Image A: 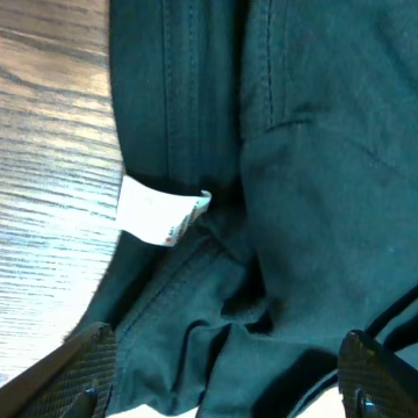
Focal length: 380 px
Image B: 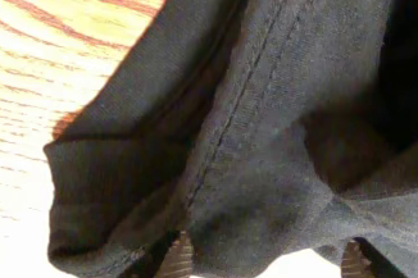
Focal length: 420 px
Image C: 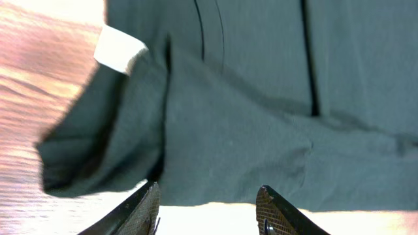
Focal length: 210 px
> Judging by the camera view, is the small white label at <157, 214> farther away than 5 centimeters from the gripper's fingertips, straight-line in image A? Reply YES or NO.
YES
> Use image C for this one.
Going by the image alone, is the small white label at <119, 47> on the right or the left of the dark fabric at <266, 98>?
left
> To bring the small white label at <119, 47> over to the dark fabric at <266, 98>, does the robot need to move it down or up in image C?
down
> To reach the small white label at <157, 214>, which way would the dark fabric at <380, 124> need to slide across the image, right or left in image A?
left
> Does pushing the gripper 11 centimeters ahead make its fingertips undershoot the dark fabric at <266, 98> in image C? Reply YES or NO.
YES
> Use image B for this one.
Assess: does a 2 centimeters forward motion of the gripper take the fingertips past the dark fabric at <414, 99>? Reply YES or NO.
NO
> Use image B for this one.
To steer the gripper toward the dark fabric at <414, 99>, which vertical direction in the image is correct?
up
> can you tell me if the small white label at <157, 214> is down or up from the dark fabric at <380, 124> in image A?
down
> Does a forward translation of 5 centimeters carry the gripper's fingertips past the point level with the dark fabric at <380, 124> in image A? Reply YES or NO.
NO
